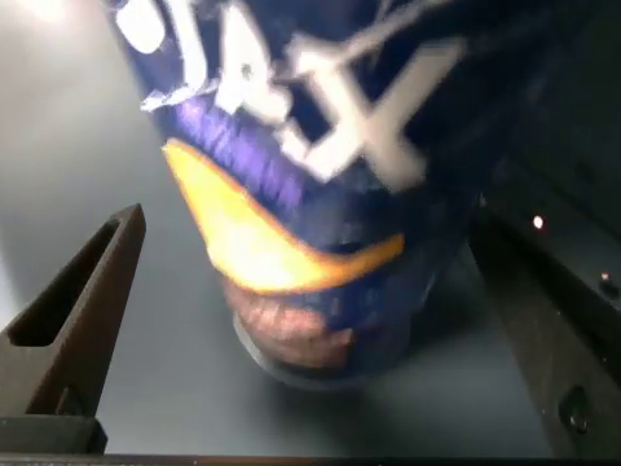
Question: Of point x=514, y=168 and point x=550, y=407, is the latter farther from the camera?
Answer: No.

Question: depth check: point x=403, y=445 vs point x=49, y=36, which is farther
Answer: Point x=49, y=36.

Question: Estimate the real-world distance between point x=514, y=168 and point x=550, y=407. No need to be exact.
Answer: 63 millimeters.

